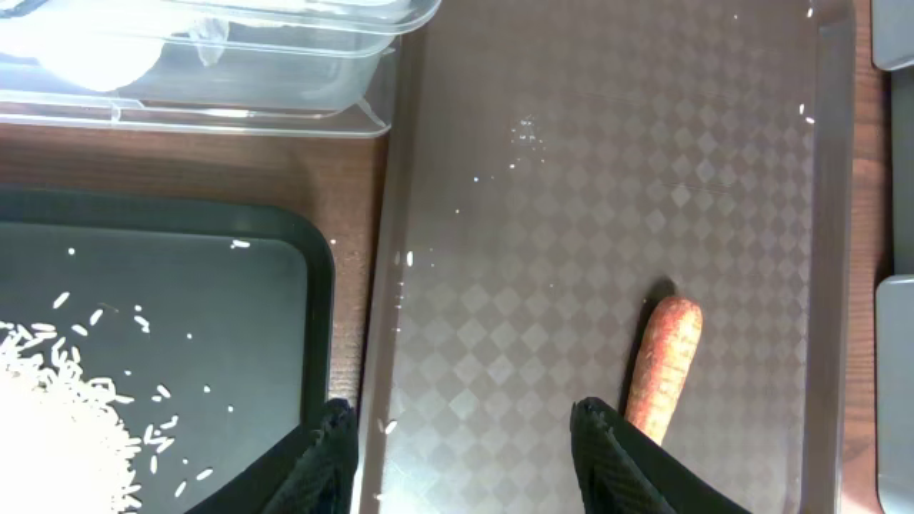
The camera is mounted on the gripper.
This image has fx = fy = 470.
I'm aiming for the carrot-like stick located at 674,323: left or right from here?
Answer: Right.
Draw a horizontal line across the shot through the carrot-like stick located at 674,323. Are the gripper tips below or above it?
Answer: Below.
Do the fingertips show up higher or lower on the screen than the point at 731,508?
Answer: Higher.
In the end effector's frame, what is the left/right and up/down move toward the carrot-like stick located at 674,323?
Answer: Right 11.4 cm, down 6.6 cm.
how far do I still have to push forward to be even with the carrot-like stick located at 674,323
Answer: 13.4 cm.
